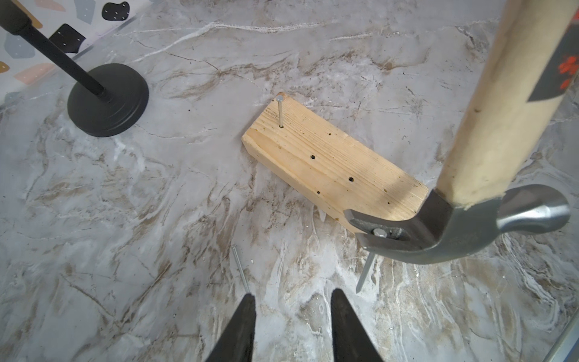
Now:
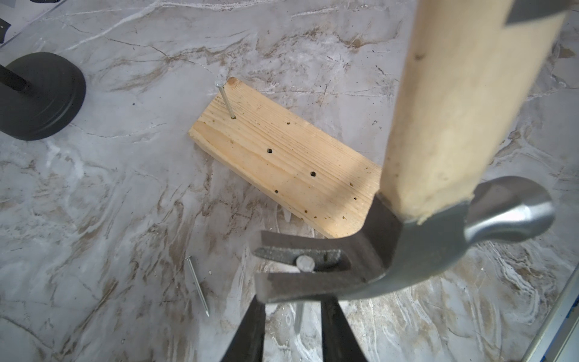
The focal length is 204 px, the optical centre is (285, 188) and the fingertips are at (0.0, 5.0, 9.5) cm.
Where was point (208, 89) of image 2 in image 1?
[254, 100]
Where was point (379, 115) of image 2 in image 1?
[408, 131]
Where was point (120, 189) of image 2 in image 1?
[175, 183]
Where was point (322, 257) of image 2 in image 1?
[389, 231]
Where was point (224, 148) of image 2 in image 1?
[273, 152]
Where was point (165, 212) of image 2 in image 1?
[214, 206]
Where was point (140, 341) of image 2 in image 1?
[189, 317]
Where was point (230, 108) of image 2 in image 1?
[280, 119]
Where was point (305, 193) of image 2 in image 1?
[344, 195]
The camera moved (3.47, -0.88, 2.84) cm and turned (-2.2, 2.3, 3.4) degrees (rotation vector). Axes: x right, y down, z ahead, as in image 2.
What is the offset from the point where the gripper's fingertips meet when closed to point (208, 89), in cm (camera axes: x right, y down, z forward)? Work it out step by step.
In image 1: (254, 100)
Lens distortion: small
Corrected for the turn = (254, 100) rotated by (2.2, -2.3, -3.4) degrees = (239, 92)
Parallax in x = 239 - 208 = 31 px
Pixels from centre = 239 - 285 = -46 px
Depth = (focal length * move right - pixels from centre * move ahead) / parallax = (204 * 3.47 - (-46) * 2.84) / 31 = (707.88 - (-130.64)) / 31 = 838.52 / 31 = 27.0 cm
Right of the camera ≈ -10.3 cm
Down from the camera ≈ -12.4 cm
From the fingertips = (right, down, depth) - fingertips = (-10.3, -12.4, 27.0) - (0.0, 5.0, 9.5) = (-10.3, -17.4, 17.5) cm
Between the fingers? no
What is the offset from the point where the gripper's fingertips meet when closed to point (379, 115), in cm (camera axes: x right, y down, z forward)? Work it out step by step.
In image 1: (408, 131)
Lens distortion: small
Corrected for the turn = (408, 131) rotated by (2.2, -2.3, -3.4) degrees = (395, 117)
Parallax in x = 395 - 379 = 16 px
Pixels from centre = 395 - 285 = 110 px
Depth = (focal length * move right - pixels from centre * move ahead) / parallax = (204 * 3.47 - 110 * 2.84) / 16 = (707.88 - 312.4) / 16 = 395.48 / 16 = 24.7 cm
Right of the camera ≈ 11.4 cm
Down from the camera ≈ -8.3 cm
From the fingertips = (right, down, depth) - fingertips = (11.4, -8.3, 24.7) - (0.0, 5.0, 9.5) = (11.4, -13.3, 15.2) cm
Between the fingers? no
